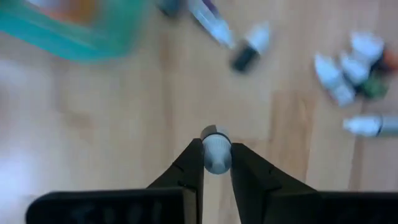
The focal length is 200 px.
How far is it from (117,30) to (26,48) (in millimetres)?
95

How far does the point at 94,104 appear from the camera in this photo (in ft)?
0.669

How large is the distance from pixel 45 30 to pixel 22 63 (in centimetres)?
4.2

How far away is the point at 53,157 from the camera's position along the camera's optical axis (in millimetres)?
215

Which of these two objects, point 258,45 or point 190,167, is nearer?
point 190,167

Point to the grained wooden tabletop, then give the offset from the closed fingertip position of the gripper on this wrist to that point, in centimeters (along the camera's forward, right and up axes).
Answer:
(125, 118), offset (9.5, -8.7, 1.4)

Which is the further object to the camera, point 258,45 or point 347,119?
point 347,119

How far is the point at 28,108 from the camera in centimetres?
20.8

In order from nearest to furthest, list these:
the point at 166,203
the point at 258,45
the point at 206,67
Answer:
the point at 166,203 < the point at 258,45 < the point at 206,67

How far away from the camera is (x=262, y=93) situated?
0.195 metres

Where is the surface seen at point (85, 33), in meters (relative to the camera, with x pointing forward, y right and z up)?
(0.193, -0.111, 0.078)

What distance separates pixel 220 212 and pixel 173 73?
6.12 inches

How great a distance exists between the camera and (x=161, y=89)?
0.199m

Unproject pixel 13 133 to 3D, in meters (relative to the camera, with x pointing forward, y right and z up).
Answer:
(0.213, -0.200, -0.021)

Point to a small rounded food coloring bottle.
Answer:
[215, 151]

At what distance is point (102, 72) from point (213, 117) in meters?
0.119

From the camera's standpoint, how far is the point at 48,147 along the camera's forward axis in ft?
0.701

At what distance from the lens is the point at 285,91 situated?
194mm

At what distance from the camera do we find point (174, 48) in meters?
0.192
